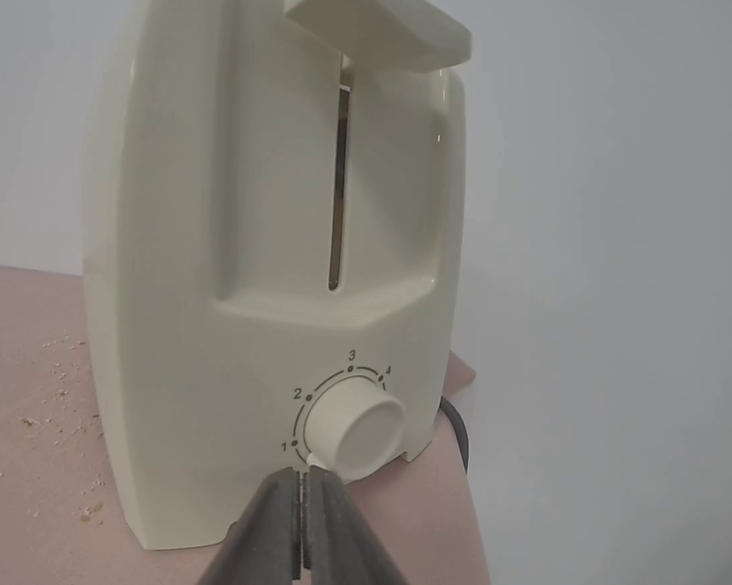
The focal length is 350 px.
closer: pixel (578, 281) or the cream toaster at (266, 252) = cream toaster at (266, 252)
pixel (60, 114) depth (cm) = 31.6
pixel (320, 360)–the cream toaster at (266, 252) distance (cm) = 3.4
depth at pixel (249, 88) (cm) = 6.8
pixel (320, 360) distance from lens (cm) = 9.4
